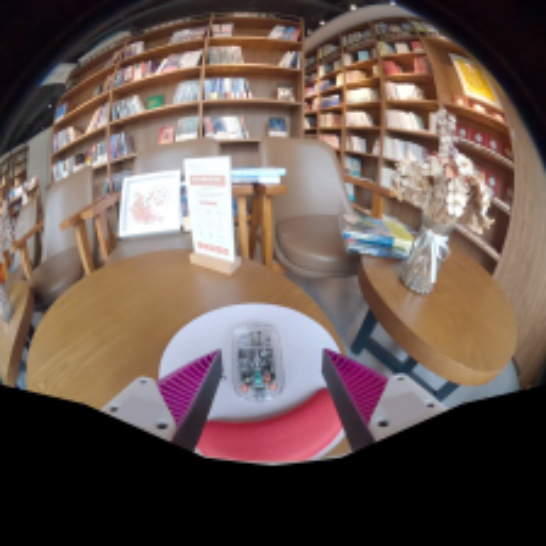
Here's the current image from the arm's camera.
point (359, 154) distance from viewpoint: 2.55 metres
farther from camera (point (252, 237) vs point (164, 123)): point (164, 123)
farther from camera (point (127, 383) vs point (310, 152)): point (310, 152)
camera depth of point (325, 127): 2.83 metres
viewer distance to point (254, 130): 1.75 metres
